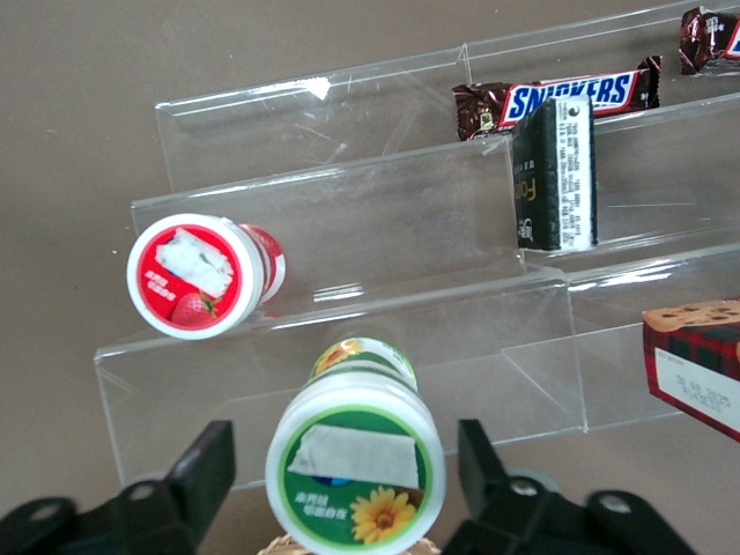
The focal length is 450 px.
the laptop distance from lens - Not in frame.
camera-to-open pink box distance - Open pink box not visible.
